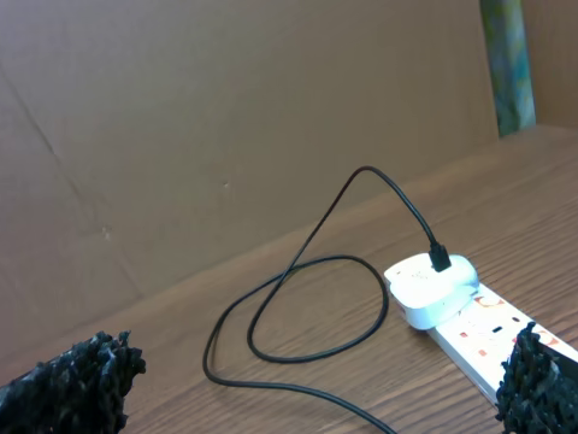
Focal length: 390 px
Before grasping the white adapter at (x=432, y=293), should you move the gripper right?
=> Yes
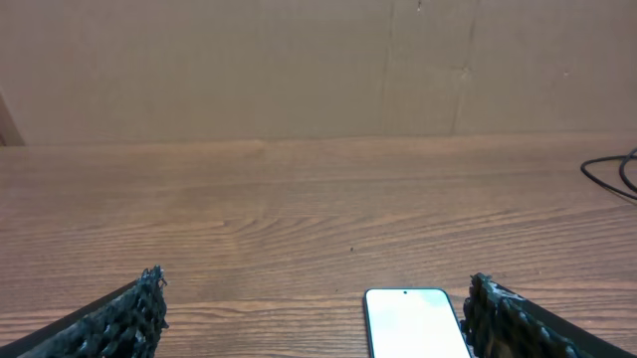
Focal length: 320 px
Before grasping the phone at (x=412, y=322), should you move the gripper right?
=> Yes
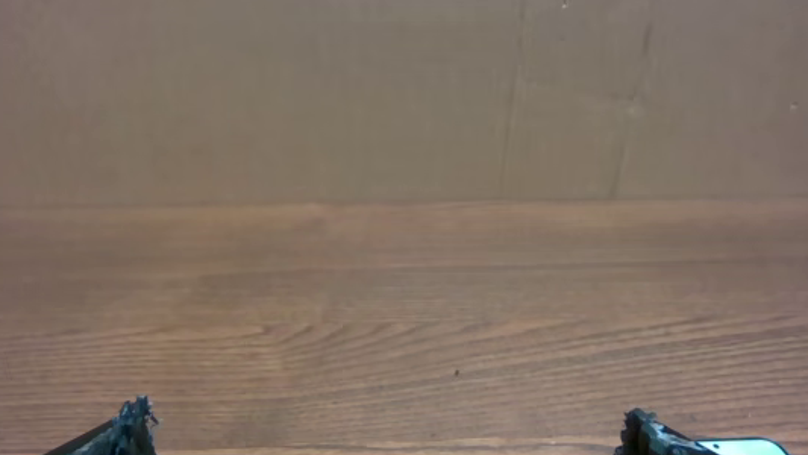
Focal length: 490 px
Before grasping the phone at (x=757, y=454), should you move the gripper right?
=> Yes
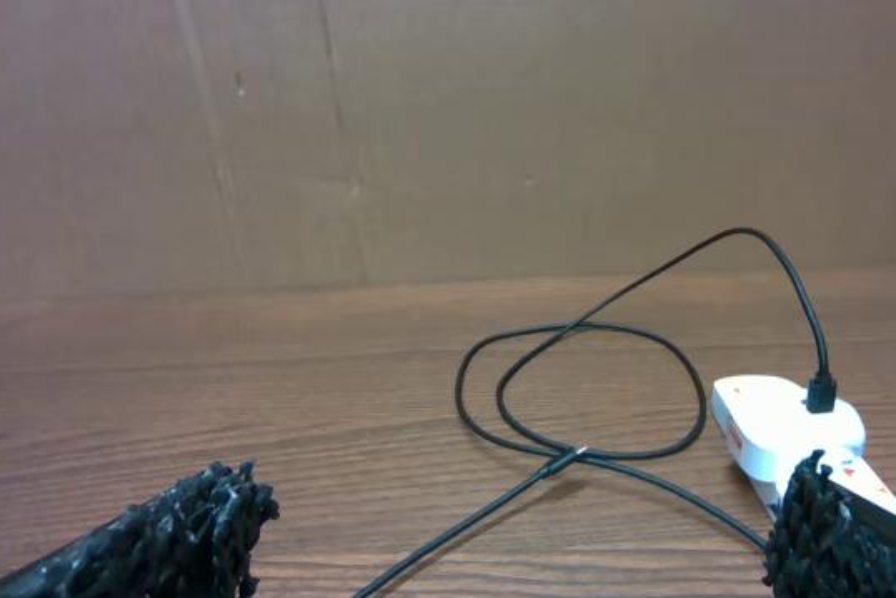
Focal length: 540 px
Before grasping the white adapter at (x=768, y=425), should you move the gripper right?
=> Yes
